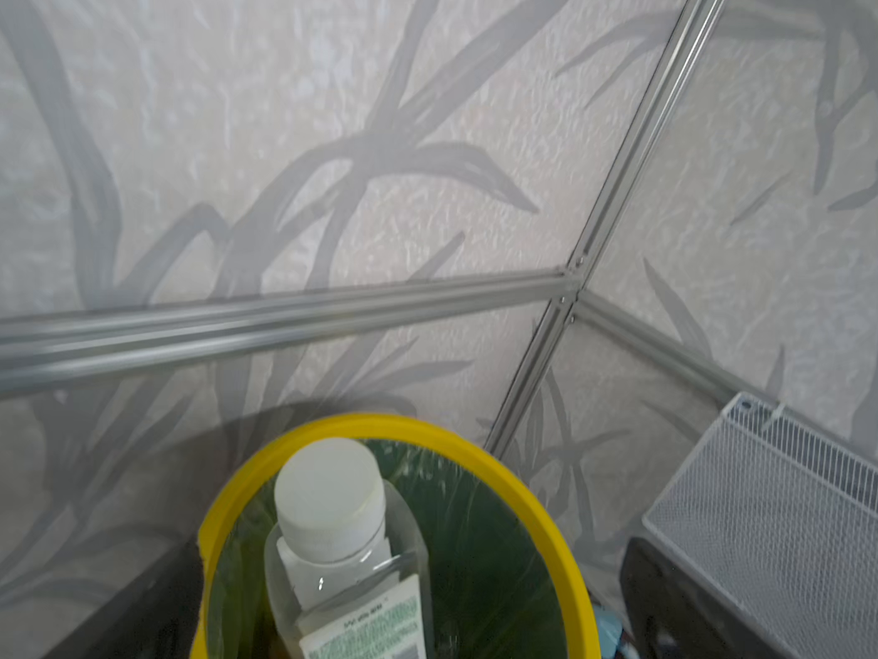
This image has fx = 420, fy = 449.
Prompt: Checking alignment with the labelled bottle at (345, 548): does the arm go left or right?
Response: From what I can see, left.

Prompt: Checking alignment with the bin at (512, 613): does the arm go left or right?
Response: From what I can see, right.

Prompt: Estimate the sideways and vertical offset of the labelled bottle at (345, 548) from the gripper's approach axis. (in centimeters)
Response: The gripper should go 2.7 centimeters left and 7.6 centimeters down.

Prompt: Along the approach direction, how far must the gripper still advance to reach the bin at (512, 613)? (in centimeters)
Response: About 15.3 centimeters.

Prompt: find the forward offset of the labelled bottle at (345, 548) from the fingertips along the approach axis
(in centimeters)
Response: Roughly 6.2 centimeters ahead of the tips.

